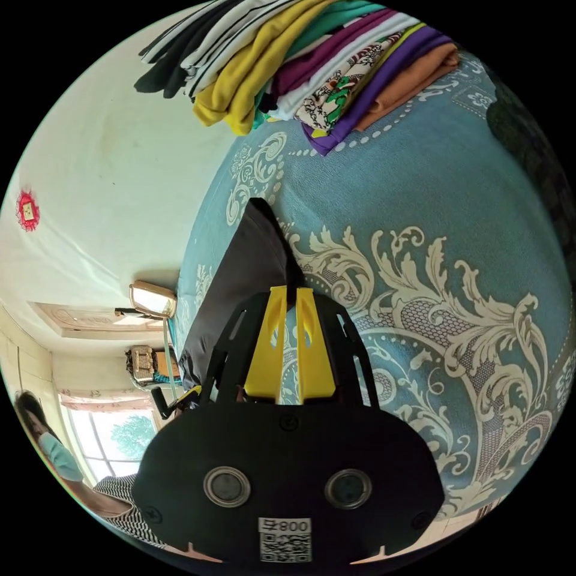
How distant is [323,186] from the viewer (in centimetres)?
20.2

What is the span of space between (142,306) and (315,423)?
177.6cm

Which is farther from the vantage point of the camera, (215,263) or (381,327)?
(215,263)

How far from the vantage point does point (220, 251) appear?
47.2cm

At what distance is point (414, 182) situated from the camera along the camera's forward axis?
4.60 inches

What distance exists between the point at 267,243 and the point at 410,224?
0.739 ft

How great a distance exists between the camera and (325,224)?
198 millimetres

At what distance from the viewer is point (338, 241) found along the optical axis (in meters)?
0.184

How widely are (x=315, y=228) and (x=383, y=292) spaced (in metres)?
0.119

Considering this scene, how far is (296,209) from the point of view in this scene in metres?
0.240

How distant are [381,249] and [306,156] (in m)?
0.212

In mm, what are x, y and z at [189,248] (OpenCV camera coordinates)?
(-566, -248, 838)

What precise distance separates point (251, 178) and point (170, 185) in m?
0.556

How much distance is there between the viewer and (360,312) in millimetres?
162

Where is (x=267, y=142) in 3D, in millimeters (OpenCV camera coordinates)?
(-57, -380, 324)

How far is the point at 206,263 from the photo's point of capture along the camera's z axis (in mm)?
584

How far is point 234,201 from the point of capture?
0.422 m

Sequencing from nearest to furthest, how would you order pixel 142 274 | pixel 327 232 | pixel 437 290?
pixel 437 290
pixel 327 232
pixel 142 274

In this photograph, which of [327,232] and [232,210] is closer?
[327,232]

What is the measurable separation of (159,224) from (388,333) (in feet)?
3.570

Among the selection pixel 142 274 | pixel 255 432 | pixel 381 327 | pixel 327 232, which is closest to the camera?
pixel 255 432

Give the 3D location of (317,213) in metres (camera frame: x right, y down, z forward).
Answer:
(0.037, -0.105, 0.209)
